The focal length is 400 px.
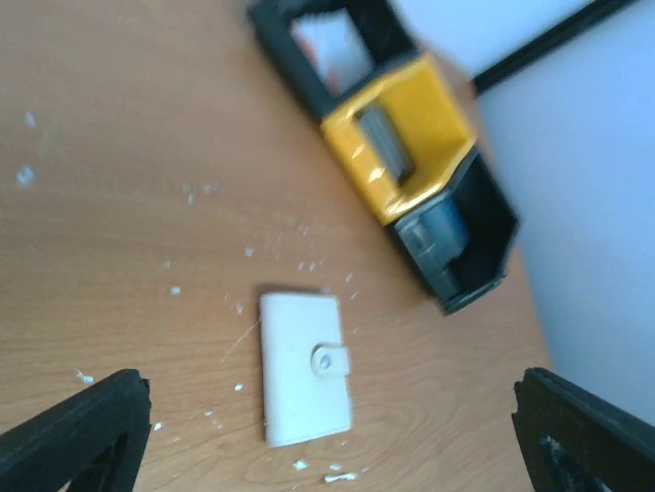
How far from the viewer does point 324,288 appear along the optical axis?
14.45 inches

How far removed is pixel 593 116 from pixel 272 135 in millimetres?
578

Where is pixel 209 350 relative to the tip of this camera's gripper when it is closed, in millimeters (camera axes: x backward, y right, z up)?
(-183, -81, -37)

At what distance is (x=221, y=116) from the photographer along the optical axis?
0.35 m

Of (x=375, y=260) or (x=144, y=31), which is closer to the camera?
(x=144, y=31)

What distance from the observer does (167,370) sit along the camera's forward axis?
25.5cm

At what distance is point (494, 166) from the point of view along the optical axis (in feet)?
2.46

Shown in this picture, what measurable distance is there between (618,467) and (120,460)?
9.3cm

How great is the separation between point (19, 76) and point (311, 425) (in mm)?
303

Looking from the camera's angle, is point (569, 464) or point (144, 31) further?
point (144, 31)

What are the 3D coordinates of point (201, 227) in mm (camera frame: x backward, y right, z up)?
(-303, -93, 15)

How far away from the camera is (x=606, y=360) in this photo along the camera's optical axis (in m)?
0.61

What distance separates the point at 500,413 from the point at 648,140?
469 millimetres

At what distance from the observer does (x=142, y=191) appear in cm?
28.2

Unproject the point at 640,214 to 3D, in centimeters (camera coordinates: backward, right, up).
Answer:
(-59.9, 47.8, 4.9)

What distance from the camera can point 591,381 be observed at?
2.046 ft

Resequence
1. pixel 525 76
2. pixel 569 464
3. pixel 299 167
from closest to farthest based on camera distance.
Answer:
pixel 569 464 < pixel 299 167 < pixel 525 76

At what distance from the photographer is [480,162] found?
501 millimetres

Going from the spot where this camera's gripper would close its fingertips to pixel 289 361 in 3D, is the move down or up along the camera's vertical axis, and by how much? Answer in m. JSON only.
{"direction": "down", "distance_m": 0.049}

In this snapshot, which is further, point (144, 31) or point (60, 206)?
point (144, 31)

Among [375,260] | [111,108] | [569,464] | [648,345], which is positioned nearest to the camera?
[569,464]

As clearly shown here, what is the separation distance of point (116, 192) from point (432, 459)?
0.37m

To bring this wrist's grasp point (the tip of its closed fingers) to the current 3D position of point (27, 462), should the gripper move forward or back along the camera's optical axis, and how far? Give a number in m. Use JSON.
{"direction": "back", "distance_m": 0.036}

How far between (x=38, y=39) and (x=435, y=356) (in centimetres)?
44.6

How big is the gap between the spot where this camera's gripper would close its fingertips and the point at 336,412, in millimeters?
233

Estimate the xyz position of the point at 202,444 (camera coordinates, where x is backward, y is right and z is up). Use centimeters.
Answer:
(-25.5, -7.8, -12.6)

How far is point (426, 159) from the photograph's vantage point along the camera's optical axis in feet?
1.72
